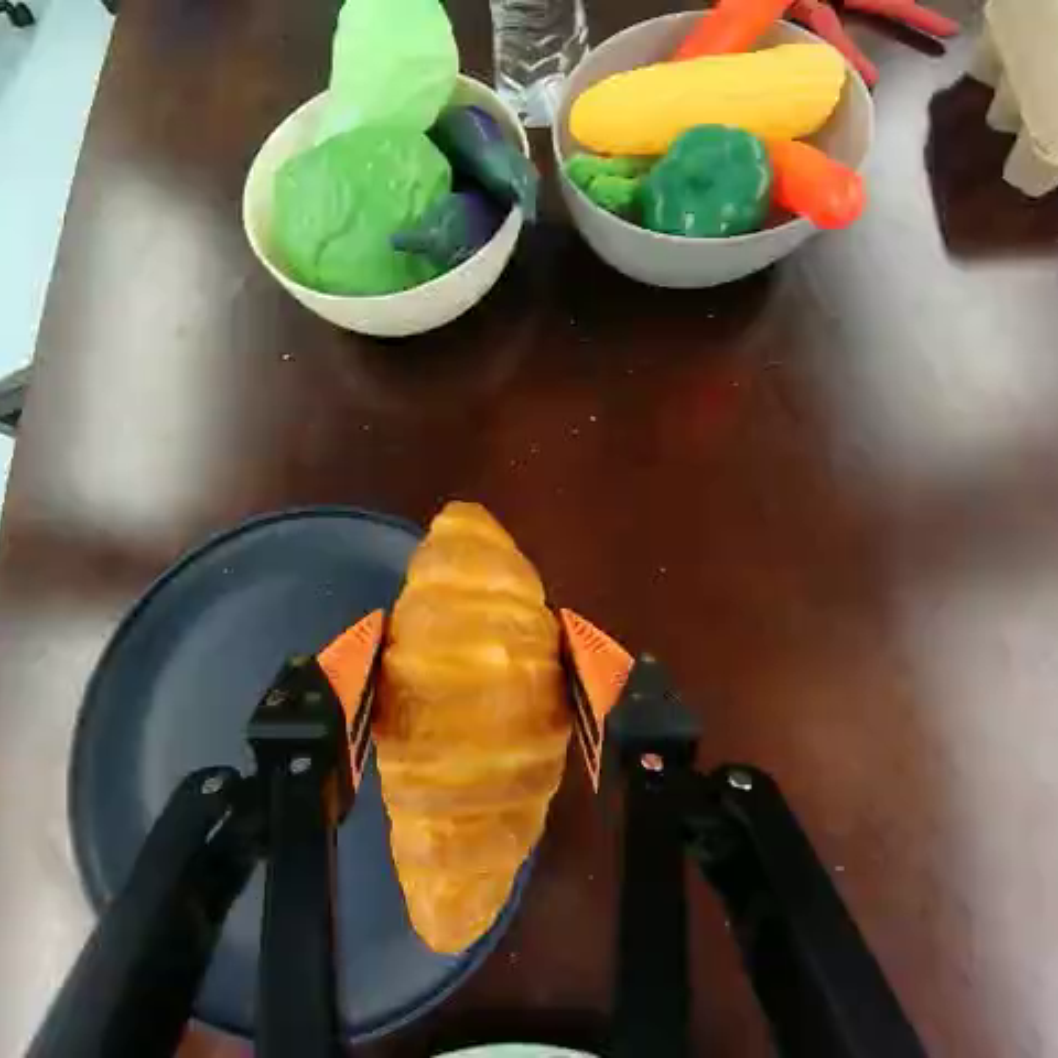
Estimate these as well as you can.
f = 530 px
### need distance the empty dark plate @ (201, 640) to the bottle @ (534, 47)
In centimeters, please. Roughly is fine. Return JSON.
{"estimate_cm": 46}

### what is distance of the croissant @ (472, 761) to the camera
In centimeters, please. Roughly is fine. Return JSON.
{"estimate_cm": 15}

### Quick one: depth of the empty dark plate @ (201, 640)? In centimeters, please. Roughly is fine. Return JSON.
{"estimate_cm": 30}

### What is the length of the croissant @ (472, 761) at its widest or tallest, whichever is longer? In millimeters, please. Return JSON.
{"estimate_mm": 141}

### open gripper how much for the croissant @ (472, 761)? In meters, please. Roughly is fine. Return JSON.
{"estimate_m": 0.06}

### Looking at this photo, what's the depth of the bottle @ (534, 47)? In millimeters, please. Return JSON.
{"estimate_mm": 363}

